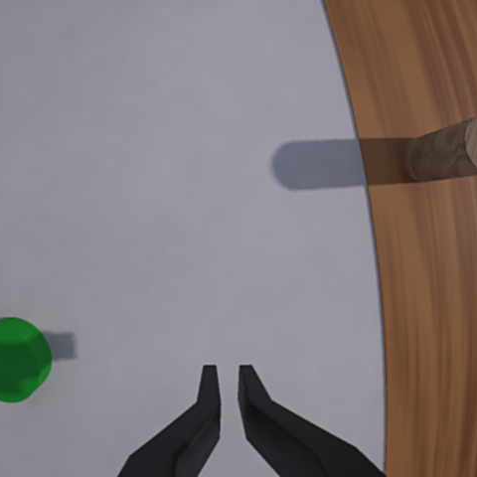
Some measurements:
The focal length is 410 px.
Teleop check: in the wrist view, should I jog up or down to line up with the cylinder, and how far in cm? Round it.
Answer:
up 7 cm
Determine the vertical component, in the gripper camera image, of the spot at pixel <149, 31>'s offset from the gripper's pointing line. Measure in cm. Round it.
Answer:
up 13 cm
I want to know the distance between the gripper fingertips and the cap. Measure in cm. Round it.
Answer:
approximately 10 cm
